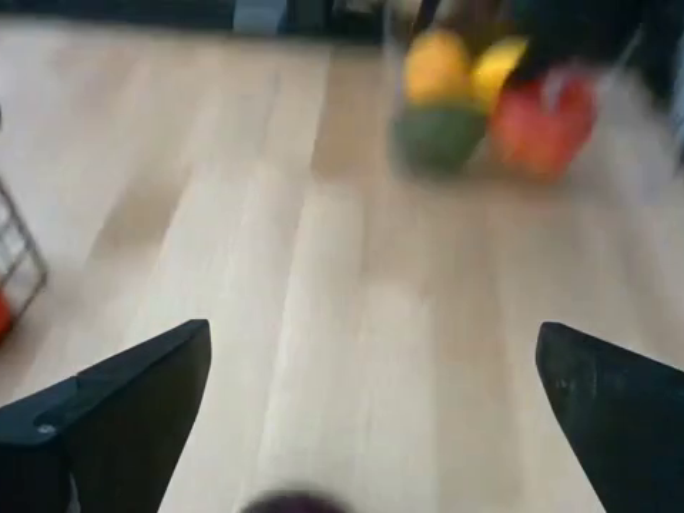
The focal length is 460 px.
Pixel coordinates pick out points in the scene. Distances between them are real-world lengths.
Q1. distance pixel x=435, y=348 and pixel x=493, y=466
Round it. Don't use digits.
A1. Eight centimetres

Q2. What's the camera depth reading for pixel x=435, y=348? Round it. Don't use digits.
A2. Thirty centimetres

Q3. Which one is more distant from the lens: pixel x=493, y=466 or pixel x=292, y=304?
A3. Pixel x=292, y=304

